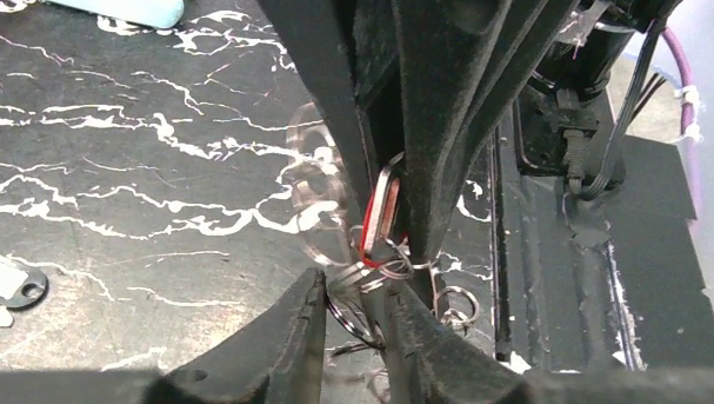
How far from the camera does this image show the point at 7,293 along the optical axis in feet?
0.771

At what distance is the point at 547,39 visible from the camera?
0.118 meters

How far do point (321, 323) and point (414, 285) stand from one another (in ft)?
0.093

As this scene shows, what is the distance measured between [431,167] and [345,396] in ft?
0.530

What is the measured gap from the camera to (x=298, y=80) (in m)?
0.345

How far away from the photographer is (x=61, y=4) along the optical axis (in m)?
0.357

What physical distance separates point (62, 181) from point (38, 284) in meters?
0.063

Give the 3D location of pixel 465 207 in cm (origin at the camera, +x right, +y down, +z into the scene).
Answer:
(6.4, 0.4, 29.9)

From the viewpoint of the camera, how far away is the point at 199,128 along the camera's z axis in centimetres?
31.1

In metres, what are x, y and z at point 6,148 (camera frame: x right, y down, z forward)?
(-0.196, -0.030, 0.286)

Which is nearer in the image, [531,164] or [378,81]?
[378,81]

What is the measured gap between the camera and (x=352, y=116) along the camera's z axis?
97 millimetres

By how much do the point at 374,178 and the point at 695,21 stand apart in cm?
48.1

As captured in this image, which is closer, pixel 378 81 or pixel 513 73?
pixel 378 81

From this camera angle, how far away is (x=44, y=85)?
31.6 cm

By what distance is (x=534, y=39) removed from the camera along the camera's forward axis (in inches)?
4.62

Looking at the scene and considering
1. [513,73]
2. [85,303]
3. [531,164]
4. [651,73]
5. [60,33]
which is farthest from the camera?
[651,73]

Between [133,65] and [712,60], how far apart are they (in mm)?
451

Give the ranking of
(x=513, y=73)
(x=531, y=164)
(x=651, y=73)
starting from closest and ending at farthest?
(x=513, y=73)
(x=531, y=164)
(x=651, y=73)

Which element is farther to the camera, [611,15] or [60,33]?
[60,33]

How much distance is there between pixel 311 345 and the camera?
0.124 meters

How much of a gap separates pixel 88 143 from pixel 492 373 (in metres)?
0.287

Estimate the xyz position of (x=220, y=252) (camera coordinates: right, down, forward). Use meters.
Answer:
(-0.071, 0.026, 0.264)
